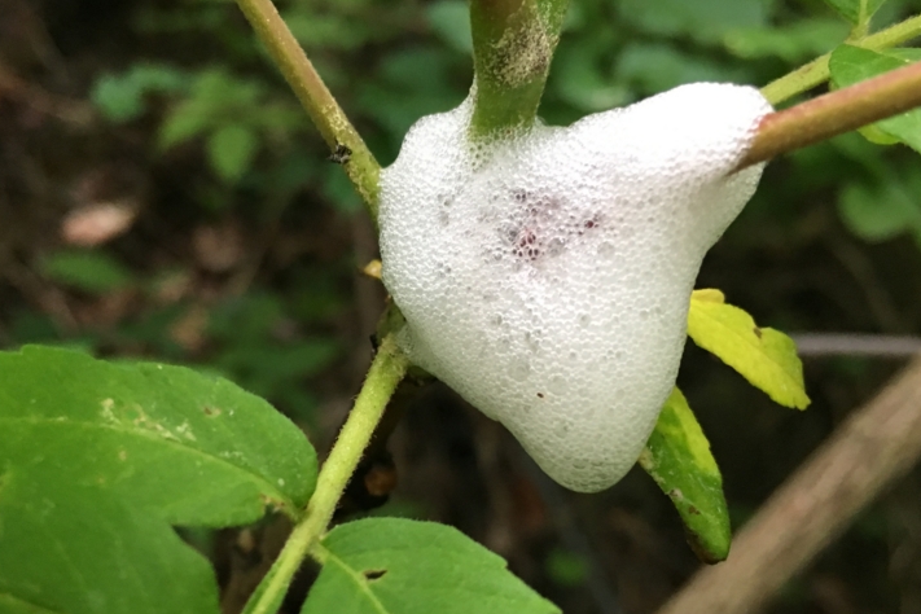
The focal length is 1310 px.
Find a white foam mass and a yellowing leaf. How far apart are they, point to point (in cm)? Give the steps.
White foam mass: at (564, 263), depth: about 13.2 cm
Yellowing leaf: at (691, 476), depth: about 11.8 cm
Gap in the image plane: about 2.3 cm
Depth gap = 13.2 - 11.8 = 1.4 cm
Straight-line distance = sqrt(gap in the image plane^2 + depth gap^2) = sqrt(2.3^2 + 1.4^2) = 2.7 cm
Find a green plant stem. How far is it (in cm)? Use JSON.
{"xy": [316, 508], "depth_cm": 11.1}
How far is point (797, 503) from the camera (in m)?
0.221
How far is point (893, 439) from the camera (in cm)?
22.1
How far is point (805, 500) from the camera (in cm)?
22.1
